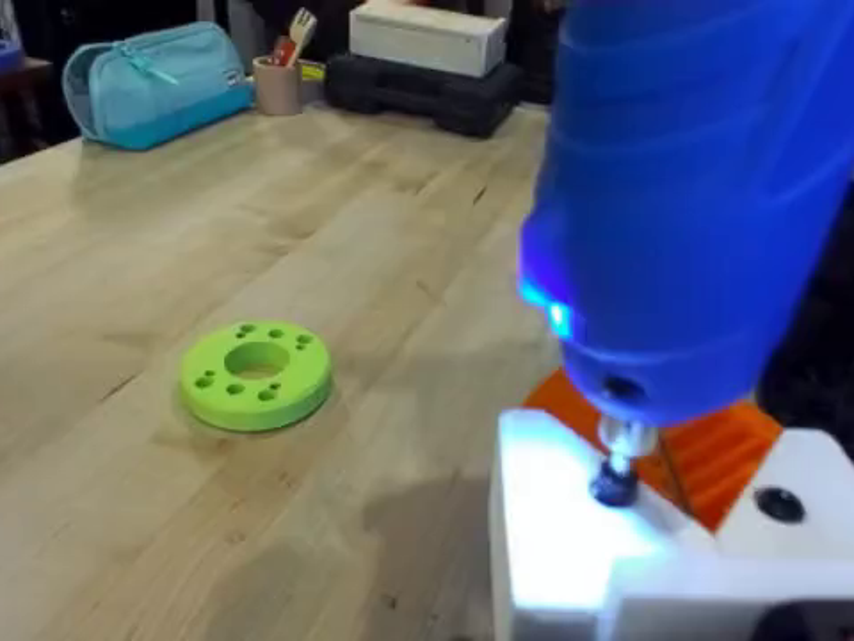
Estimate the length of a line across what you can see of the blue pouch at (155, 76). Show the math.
True size ≈ 11.4 cm
Opposite edges: (147, 34), (168, 139)
Size in pixels = sqrt((168 - 147)^2 + (139 - 34)^2) = 107 px
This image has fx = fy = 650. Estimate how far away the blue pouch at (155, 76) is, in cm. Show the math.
Depth = focal length * true size / size in pixels = 650 * 11.4 / 107 = 69.3 cm
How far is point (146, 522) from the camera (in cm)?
32.3
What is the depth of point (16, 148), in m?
2.22
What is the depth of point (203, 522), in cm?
32.6
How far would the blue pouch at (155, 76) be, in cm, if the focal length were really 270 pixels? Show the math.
Depth = focal length * true size / size in pixels = 270 * 11.4 / 107 = 28.8 cm
